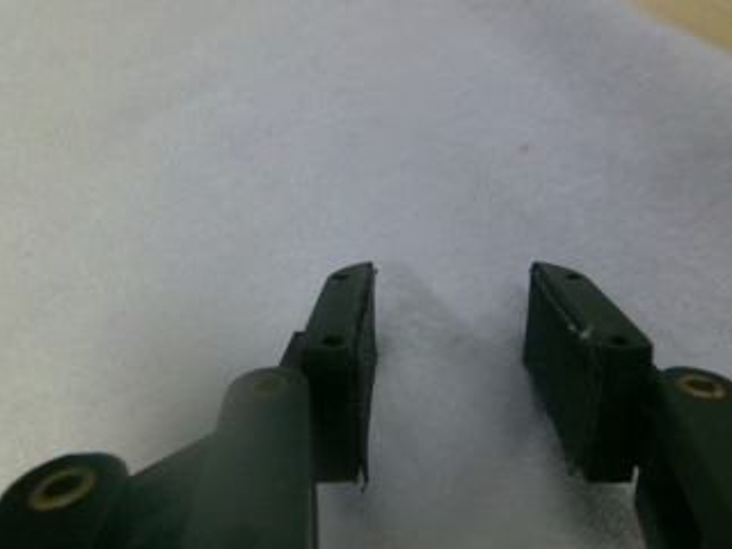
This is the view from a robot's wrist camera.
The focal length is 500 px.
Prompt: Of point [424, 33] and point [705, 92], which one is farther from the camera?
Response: point [424, 33]

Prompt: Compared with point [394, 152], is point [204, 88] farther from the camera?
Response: Yep

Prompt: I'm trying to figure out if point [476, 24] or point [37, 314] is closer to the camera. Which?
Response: point [37, 314]

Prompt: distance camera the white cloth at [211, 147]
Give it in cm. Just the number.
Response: 17.9

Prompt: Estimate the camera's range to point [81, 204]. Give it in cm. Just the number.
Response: 17.8

